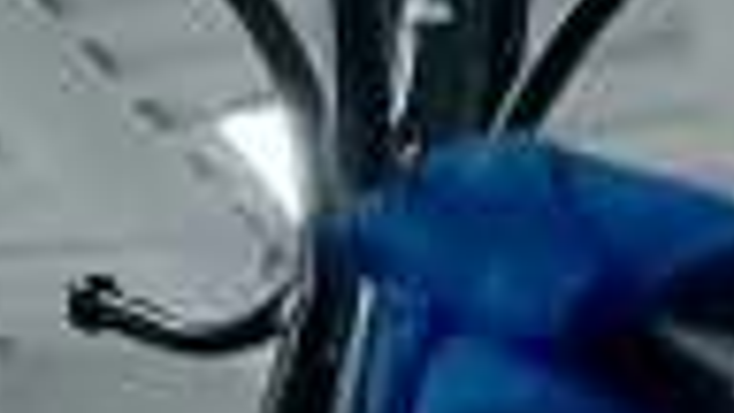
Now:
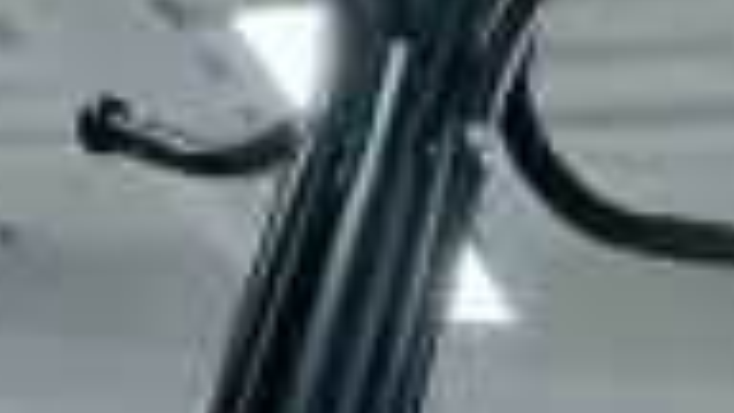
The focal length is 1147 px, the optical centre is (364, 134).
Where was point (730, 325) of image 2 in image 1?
hidden
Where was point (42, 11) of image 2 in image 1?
[27, 125]
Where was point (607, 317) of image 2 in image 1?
out of view
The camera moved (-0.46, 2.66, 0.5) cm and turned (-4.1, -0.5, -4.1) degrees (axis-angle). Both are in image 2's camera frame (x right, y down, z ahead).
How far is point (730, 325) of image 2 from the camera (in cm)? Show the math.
Same point in image 1: hidden, so can't triangulate
Depth: about 342.7 cm
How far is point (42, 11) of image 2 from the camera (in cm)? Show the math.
Same point in image 1: (27, 125)
Lens distortion: small
Corrected for the turn = (27, 125) rotated by (4.1, 0.5, 4.1) degrees = (41, 19)
Parallax in y = 19 - 11 = 8 px, too small to triangulate
Depth: about 281.0 cm
